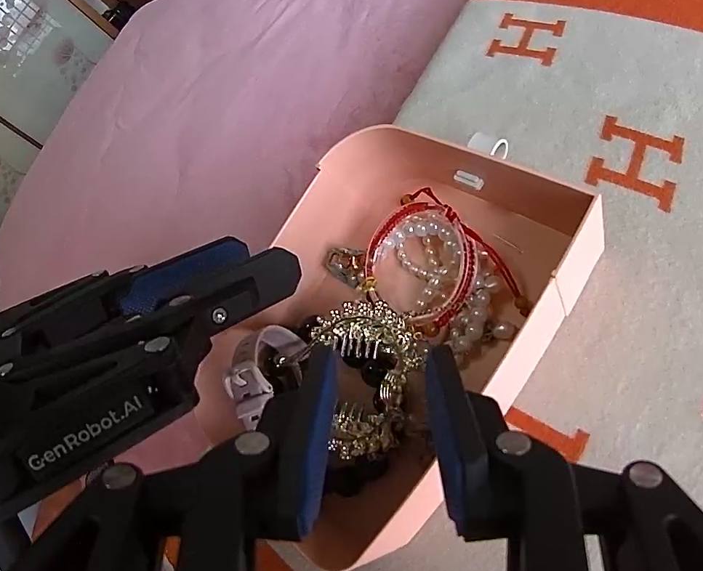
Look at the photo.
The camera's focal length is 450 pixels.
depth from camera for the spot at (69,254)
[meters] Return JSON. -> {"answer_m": 0.80}
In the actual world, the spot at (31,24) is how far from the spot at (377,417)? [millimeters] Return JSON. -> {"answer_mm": 2479}
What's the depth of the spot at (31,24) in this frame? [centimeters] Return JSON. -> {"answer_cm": 150}
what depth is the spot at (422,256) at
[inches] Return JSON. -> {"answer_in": 9}
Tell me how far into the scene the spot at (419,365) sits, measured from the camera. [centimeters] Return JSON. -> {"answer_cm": 18}
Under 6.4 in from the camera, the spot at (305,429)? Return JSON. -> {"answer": true}
